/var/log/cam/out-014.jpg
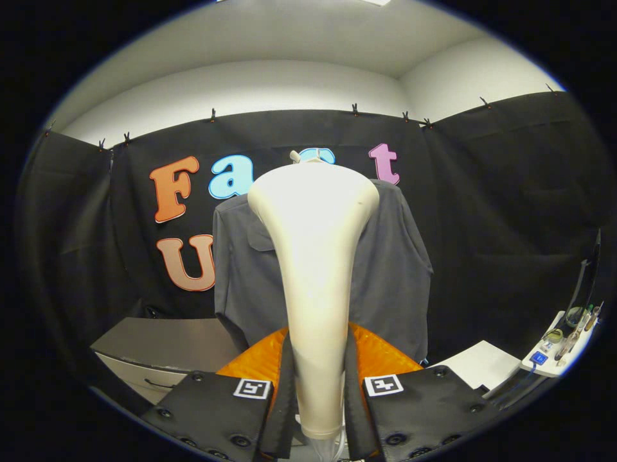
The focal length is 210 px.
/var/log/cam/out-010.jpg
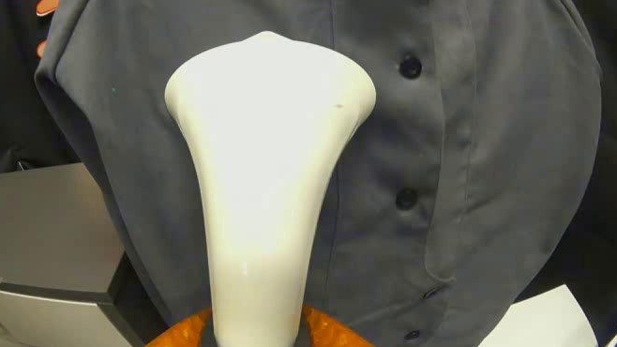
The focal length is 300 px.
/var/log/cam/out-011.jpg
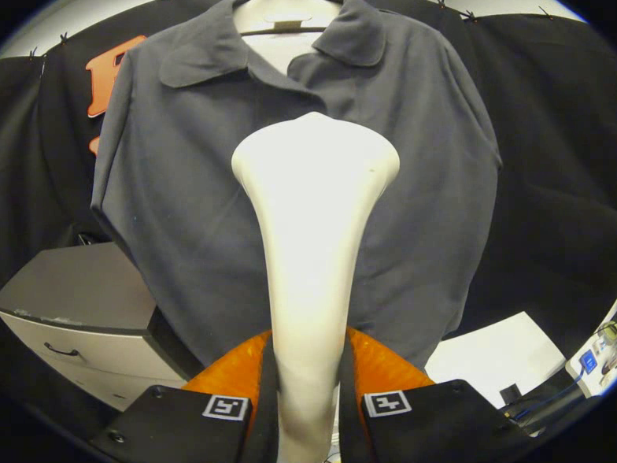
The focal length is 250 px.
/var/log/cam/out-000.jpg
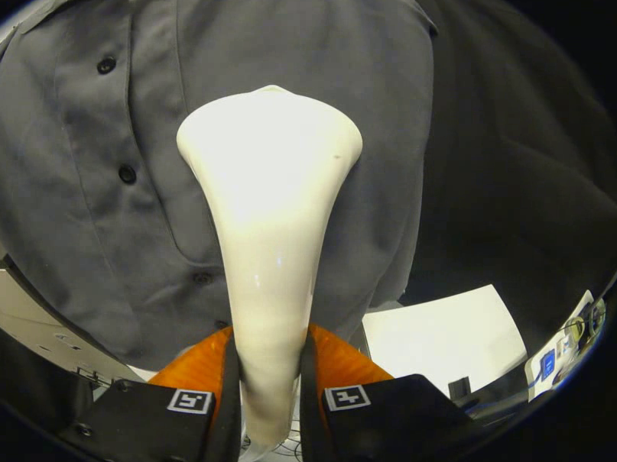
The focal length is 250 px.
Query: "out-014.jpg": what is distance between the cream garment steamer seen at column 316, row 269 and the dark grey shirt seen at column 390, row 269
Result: 32.5cm
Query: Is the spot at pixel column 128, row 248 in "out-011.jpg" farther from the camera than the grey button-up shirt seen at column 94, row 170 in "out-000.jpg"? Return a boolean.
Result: true
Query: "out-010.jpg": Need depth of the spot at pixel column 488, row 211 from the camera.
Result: 21.9cm
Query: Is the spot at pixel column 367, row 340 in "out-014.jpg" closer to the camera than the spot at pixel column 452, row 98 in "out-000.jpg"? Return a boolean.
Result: true
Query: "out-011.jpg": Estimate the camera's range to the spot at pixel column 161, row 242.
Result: 24.4cm
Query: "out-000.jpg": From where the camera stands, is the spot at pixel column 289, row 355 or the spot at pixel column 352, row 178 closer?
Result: the spot at pixel column 289, row 355
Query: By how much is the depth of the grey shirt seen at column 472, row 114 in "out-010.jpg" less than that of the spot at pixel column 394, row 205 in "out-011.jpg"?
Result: 6.1cm
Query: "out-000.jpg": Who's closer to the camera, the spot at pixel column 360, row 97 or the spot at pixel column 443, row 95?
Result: the spot at pixel column 360, row 97
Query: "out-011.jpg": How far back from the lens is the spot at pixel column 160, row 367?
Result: 30.4cm
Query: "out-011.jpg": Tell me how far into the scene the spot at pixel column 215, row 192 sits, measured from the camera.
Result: 23.7cm
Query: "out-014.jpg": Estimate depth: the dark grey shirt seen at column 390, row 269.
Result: 38.6cm
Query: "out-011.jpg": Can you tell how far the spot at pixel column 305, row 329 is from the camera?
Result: 10.8cm
